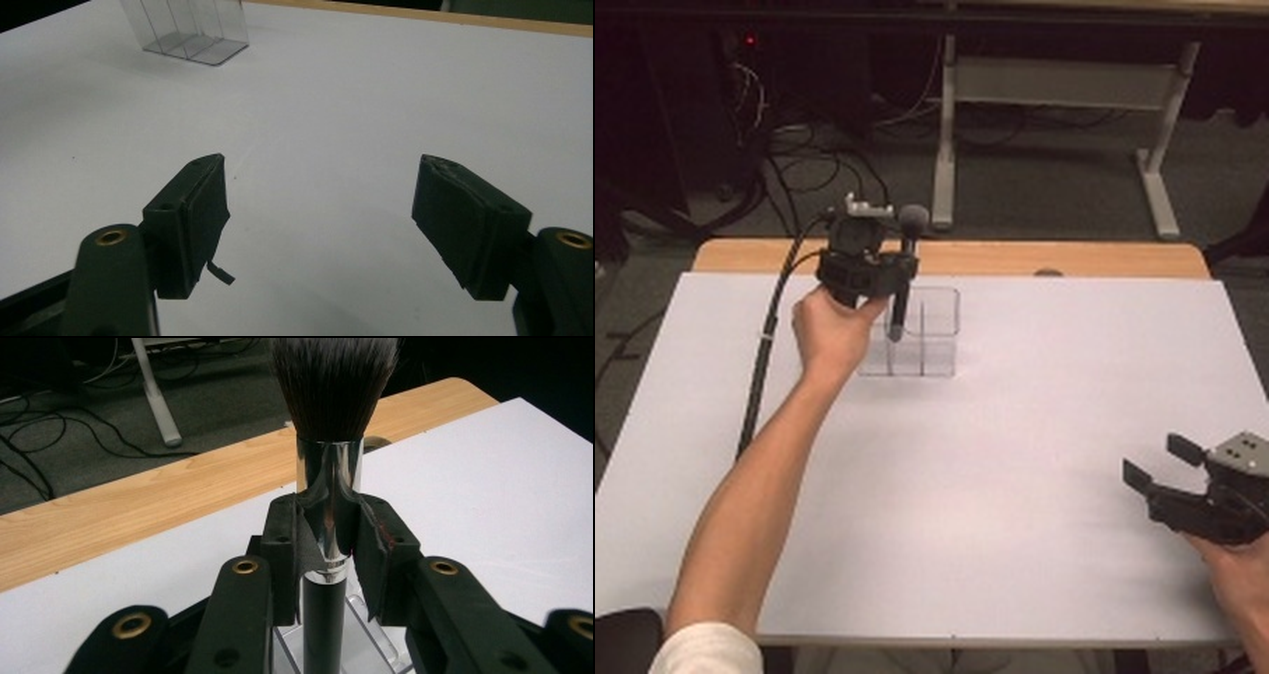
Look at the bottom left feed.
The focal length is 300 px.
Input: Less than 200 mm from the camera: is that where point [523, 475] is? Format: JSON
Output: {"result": false}
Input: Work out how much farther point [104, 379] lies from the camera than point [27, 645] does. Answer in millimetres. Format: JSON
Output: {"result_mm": 1348}
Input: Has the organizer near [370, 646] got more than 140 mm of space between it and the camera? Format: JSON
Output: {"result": true}
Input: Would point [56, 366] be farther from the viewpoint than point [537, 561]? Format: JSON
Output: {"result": true}
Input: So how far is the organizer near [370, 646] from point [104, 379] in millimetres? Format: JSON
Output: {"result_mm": 1858}
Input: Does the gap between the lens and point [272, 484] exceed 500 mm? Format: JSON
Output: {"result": false}
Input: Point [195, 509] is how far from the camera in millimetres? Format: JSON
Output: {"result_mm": 308}
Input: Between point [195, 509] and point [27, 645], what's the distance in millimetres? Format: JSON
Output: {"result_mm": 160}
